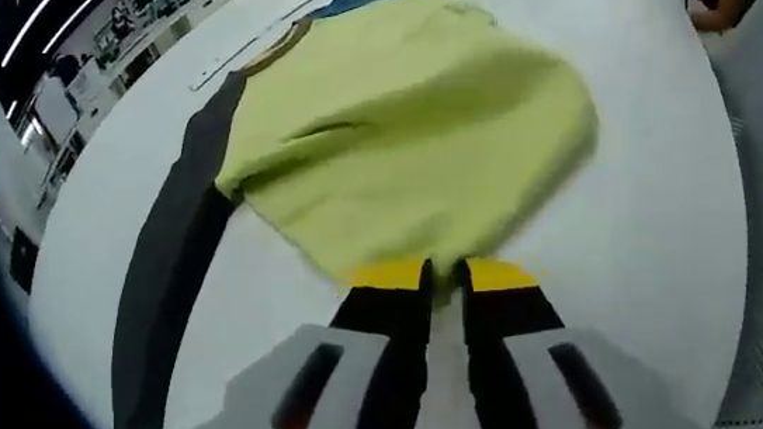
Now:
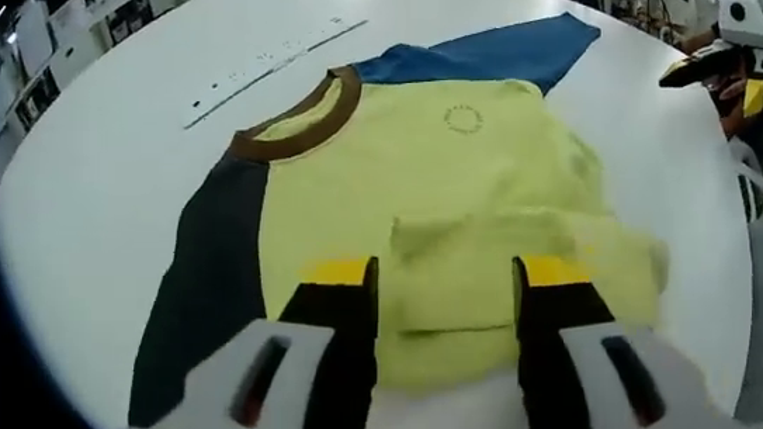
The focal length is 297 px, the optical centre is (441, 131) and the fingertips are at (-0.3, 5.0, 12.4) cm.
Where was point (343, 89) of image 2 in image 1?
[298, 27]
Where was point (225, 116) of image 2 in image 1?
[223, 71]
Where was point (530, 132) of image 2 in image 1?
[443, 19]
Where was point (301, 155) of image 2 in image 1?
[266, 68]
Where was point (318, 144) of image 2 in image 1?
[277, 59]
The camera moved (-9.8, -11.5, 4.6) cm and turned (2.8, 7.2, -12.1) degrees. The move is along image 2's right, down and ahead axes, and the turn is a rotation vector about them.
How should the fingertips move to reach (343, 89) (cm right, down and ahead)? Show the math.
Same point in image 1: (298, 27)
Lens distortion: too large to triangulate
Depth: about 26.6 cm
Right of the camera: about -9.2 cm
Down from the camera: about -3.9 cm
From the fingertips = (right, down, depth) - fingertips = (-9.2, -3.9, 26.6) - (-0.3, 5.0, 12.4) = (-8.9, -8.9, 14.2) cm
Between the fingers? no
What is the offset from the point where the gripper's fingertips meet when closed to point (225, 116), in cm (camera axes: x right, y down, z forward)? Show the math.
Same point in image 1: (223, 71)
Lens distortion: too large to triangulate
Depth: about 23.7 cm
Right of the camera: about -21.5 cm
Down from the camera: about -1.5 cm
From the fingertips = (right, down, depth) - fingertips = (-21.5, -1.5, 23.7) - (-0.3, 5.0, 12.4) = (-21.2, -6.5, 11.3) cm
Between the fingers? no
